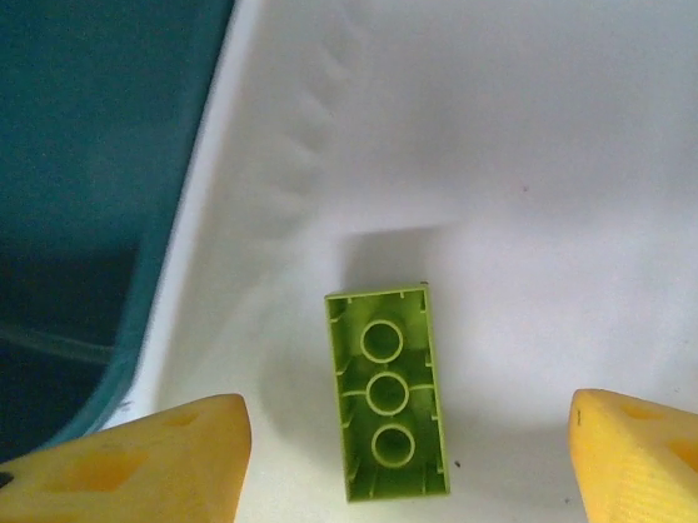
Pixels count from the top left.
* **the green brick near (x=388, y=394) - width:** 3.0cm
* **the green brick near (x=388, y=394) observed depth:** 15.0cm
